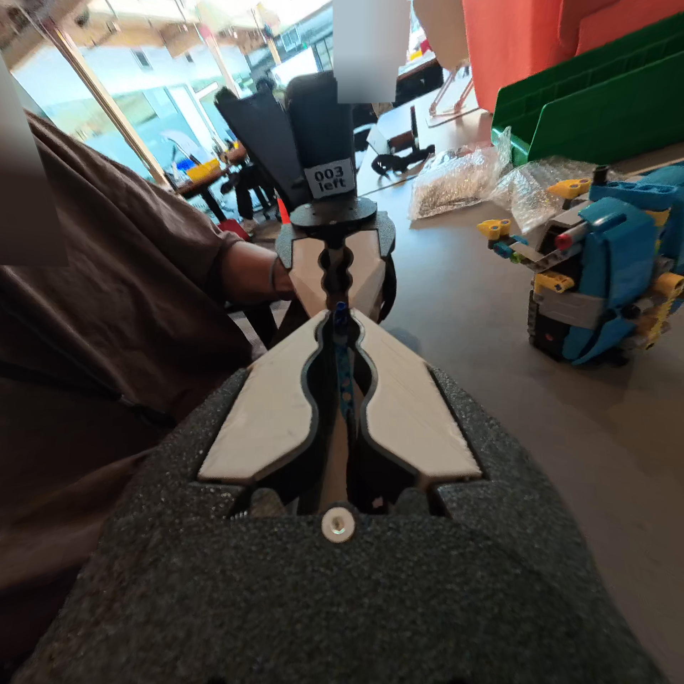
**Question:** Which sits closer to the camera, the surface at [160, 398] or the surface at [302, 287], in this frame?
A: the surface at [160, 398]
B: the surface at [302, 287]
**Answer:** B

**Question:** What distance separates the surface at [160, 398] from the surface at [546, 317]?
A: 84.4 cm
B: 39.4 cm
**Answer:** B

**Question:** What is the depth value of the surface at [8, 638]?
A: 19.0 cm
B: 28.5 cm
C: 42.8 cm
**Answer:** A

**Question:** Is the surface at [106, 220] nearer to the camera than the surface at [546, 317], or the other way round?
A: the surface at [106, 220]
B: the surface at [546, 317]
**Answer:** B

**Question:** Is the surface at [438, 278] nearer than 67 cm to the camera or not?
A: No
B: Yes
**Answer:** B

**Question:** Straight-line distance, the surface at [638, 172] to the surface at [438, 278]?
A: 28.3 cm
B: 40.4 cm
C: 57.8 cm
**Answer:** A

